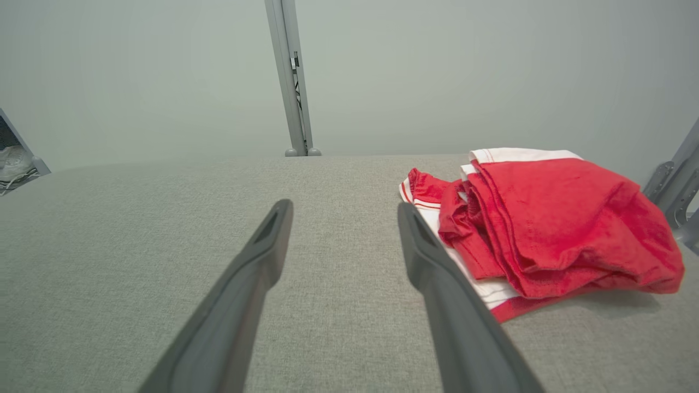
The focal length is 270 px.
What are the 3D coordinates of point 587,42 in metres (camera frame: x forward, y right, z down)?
(0.565, 0.530, -0.333)

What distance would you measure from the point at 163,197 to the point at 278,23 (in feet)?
1.55

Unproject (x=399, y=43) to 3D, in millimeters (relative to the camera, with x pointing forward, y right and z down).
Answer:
(612, 119, -344)

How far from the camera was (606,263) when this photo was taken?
0.633ft

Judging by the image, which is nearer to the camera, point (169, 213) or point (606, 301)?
point (606, 301)

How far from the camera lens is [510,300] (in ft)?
0.71

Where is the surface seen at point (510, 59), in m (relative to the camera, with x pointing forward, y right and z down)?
(0.605, 0.375, -0.308)

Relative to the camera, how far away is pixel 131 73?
714 mm

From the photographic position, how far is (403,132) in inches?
28.97

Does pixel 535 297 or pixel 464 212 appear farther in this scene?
pixel 464 212

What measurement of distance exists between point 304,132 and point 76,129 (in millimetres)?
760

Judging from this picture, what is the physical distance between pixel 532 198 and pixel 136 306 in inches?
14.55

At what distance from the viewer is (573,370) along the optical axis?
0.600 feet

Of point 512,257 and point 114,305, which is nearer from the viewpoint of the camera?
point 512,257

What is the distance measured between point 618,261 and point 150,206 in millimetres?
508

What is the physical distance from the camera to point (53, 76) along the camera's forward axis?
73.7 centimetres

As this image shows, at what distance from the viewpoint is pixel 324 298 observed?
23.4 cm

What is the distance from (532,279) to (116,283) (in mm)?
380

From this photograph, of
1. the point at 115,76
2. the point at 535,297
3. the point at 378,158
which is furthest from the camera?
the point at 115,76

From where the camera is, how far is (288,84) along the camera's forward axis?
695 millimetres

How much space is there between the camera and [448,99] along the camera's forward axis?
67.2cm

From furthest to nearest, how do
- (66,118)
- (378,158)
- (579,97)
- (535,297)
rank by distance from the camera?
(66,118) → (579,97) → (378,158) → (535,297)

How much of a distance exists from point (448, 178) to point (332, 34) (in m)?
0.45
